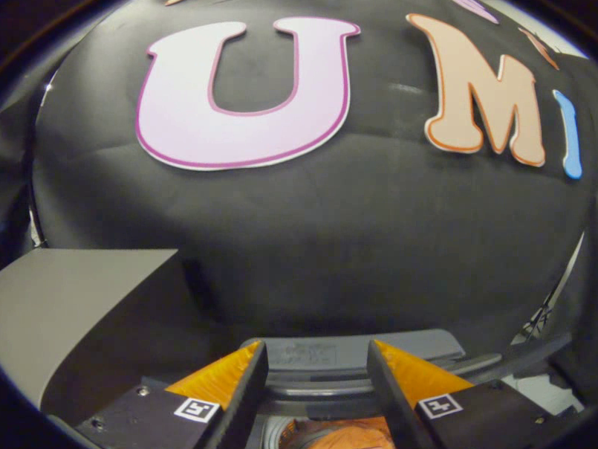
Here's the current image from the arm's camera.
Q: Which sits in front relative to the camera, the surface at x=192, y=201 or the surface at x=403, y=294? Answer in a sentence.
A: The surface at x=192, y=201 is closer.
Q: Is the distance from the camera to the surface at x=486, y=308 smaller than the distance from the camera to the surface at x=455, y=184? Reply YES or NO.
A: NO
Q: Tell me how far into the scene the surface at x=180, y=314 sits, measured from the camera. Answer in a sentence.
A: The surface at x=180, y=314 sits about 24.2 cm away.
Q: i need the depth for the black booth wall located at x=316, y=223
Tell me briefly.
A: Maybe 28.7 cm.
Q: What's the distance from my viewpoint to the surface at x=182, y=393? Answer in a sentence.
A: I'd estimate 6.8 cm.
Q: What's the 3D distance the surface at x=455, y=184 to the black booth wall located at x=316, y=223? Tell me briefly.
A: Straight line: 20.5 cm.
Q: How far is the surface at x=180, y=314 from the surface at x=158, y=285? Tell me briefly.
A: About 6.0 cm apart.
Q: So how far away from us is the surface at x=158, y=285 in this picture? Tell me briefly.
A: Around 20.7 cm.
